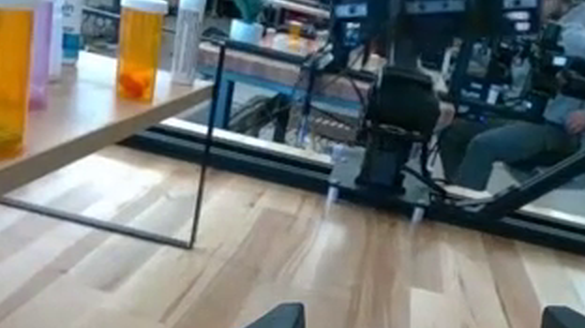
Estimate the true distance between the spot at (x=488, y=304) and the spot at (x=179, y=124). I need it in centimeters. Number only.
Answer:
51.8
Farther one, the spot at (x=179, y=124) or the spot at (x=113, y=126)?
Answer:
spot at (x=179, y=124)
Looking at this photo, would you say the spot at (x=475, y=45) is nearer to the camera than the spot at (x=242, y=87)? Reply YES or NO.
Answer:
YES
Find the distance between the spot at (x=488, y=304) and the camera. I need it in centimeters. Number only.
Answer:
54.5
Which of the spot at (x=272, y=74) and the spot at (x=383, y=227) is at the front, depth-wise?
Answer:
spot at (x=383, y=227)
